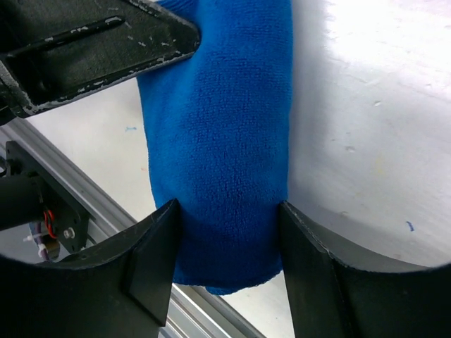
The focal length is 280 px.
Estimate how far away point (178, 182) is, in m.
0.131
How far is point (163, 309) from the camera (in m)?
0.105
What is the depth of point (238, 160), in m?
0.125
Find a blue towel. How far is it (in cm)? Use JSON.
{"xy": [216, 107], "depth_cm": 12.5}
